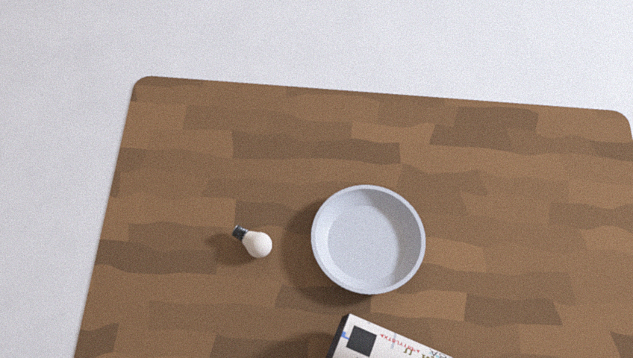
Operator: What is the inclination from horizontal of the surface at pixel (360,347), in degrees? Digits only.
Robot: 1
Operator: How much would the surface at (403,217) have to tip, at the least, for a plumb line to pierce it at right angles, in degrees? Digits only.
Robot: 41
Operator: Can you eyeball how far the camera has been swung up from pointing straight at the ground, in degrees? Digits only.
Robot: 25
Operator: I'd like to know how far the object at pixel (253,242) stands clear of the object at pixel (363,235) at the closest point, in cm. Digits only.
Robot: 3.5
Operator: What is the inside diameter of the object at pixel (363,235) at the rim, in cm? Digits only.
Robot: 9.4
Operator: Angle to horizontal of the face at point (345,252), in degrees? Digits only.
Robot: 0
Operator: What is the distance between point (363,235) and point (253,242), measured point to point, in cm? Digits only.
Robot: 10.1
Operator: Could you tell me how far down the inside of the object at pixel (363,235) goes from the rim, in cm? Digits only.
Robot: 1.3
